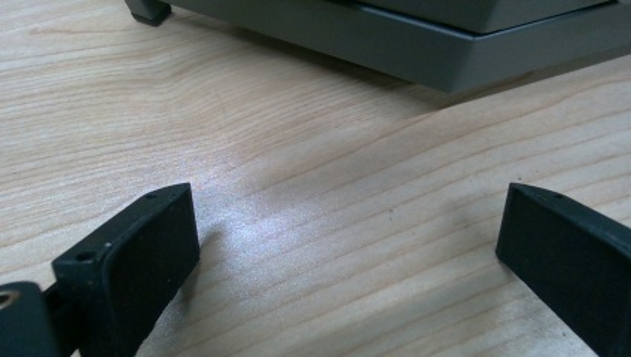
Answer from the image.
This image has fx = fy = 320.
**Question:** the spot at 610,256 vs the spot at 380,269, which is further away
Options: the spot at 380,269 | the spot at 610,256
**Answer:** the spot at 380,269

**Question:** depth of the spot at 387,112
Options: 61mm | 120mm
**Answer:** 120mm

**Question:** Estimate the true distance between the spot at 351,36 and the spot at 610,256.
Options: 83mm | 48mm
**Answer:** 83mm

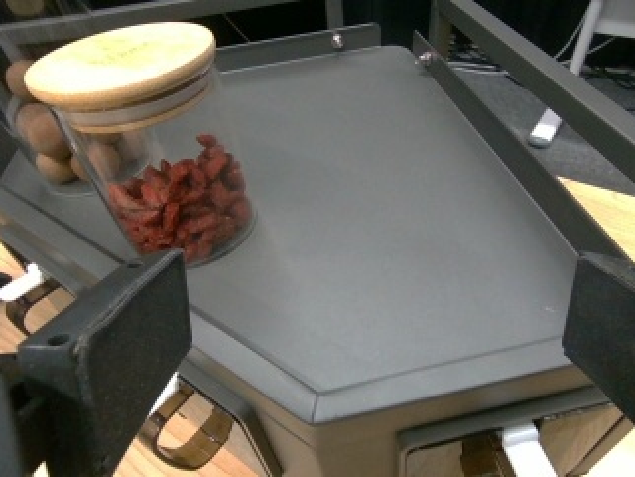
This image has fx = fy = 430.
**Question:** the spot at 572,320 vs the spot at 68,257, which is further away
Options: the spot at 572,320 | the spot at 68,257
**Answer:** the spot at 68,257

**Question:** depth of the spot at 72,243
Options: 577mm | 189mm | 330mm | 1010mm
**Answer:** 189mm

**Question:** Estimate the true distance between the spot at 572,320 and the spot at 616,390.
**Answer:** 16mm

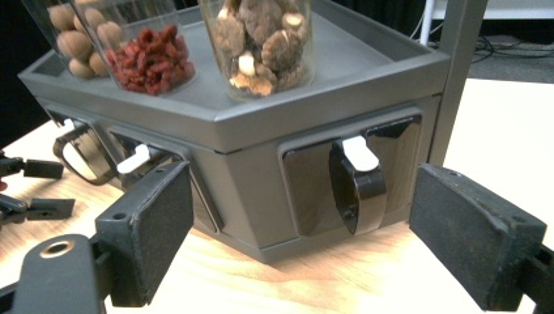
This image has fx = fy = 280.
**Question:** the spot at 235,219 vs the spot at 131,262, which is further away
Options: the spot at 235,219 | the spot at 131,262
**Answer:** the spot at 235,219

**Question:** depth of the spot at 298,246
Options: 102mm | 211mm
**Answer:** 211mm

**Question:** Estimate the true distance between the spot at 254,33 and the spot at 310,138.
Options: 65mm | 31mm
**Answer:** 65mm

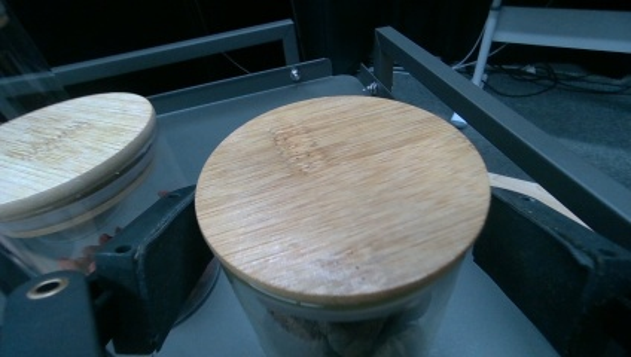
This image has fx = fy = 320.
**Question:** the spot at 481,52 vs the spot at 347,182, which is further away
Options: the spot at 481,52 | the spot at 347,182
**Answer:** the spot at 481,52

**Question:** depth of the spot at 441,79
Options: 174mm | 946mm | 538mm | 306mm
**Answer:** 174mm

**Question:** Estimate the true distance between the spot at 441,79 and the spot at 359,17.
Options: 1649mm | 557mm | 2836mm | 959mm
**Answer:** 1649mm

